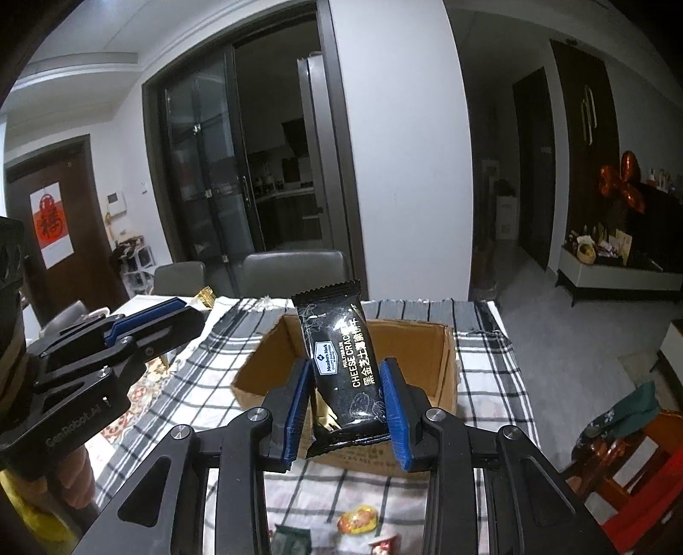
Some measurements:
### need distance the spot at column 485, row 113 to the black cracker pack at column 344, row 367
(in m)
3.76 m

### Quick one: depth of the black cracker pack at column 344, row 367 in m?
0.12 m

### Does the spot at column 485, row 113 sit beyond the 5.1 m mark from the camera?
nope

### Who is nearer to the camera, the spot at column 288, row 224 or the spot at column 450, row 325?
the spot at column 450, row 325

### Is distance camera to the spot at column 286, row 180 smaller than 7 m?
yep

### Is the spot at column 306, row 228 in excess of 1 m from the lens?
yep

